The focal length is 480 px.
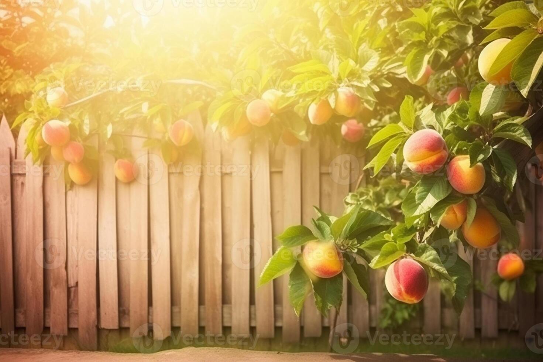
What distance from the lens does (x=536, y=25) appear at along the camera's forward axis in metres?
1.68

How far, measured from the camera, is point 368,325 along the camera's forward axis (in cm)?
391

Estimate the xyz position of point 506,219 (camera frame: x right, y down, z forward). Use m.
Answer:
(0.98, 0.16, 2.01)

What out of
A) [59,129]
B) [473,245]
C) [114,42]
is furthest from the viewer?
[114,42]

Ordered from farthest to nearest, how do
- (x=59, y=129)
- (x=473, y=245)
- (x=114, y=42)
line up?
(x=114, y=42)
(x=59, y=129)
(x=473, y=245)

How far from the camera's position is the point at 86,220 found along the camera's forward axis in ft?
13.5

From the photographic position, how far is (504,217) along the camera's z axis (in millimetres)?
2016

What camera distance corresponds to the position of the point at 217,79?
126 inches

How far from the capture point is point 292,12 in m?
3.24

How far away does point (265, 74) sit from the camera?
9.88 ft

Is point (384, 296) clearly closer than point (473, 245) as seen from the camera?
No

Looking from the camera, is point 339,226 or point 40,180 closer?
point 339,226

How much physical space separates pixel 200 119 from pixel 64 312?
6.65 ft

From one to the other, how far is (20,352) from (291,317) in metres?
2.25

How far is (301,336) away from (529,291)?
5.76ft

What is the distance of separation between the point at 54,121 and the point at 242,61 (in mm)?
1510

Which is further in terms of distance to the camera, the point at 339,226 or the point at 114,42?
the point at 114,42

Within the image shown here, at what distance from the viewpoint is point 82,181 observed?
4.00m

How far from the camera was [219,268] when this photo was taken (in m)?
3.96

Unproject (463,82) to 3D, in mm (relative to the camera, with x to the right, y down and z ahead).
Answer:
(1201, -614, 3010)

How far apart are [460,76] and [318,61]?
3.23 ft

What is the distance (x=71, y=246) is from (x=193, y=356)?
151 centimetres

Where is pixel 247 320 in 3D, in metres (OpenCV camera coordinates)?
(-0.20, 1.14, 3.93)
